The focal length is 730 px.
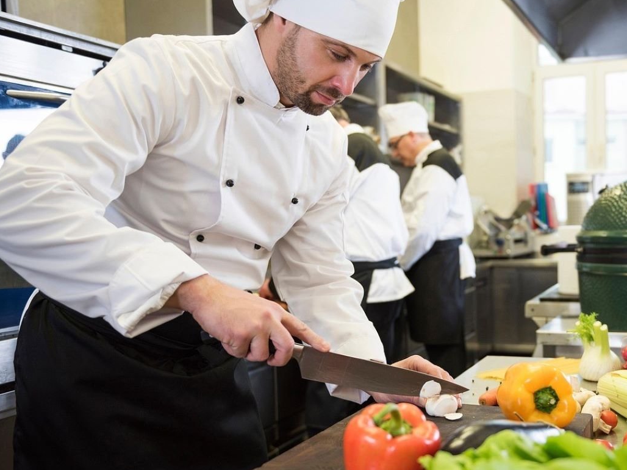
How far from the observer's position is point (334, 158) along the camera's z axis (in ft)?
5.38

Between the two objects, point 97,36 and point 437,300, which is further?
point 437,300

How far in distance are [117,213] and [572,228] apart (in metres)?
2.47

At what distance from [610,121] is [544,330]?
5.29 meters

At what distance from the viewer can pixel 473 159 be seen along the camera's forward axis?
686 centimetres

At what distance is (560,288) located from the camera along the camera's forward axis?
3.10 m

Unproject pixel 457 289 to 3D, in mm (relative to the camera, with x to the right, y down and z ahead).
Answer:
(887, 338, 4467)

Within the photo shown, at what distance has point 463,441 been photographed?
0.84 metres

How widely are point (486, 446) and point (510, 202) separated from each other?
6.24 meters

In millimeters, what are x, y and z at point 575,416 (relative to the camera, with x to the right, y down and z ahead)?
(438, 304, 1213)

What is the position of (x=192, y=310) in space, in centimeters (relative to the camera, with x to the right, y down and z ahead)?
(-18, 11, 108)

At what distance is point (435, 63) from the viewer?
6.80 meters

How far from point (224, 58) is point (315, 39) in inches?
8.6

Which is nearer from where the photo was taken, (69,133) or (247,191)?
(69,133)

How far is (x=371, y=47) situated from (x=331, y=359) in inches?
23.6

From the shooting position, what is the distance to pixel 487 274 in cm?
587

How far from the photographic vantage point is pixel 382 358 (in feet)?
5.09

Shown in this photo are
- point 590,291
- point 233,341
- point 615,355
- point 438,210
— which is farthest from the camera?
point 438,210

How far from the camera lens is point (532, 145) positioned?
7.24 meters

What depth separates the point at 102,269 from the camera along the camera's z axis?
108cm

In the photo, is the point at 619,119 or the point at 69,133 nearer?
the point at 69,133

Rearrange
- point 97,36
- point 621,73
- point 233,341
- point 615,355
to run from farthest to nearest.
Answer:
point 621,73, point 97,36, point 615,355, point 233,341

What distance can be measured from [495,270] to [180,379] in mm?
4853
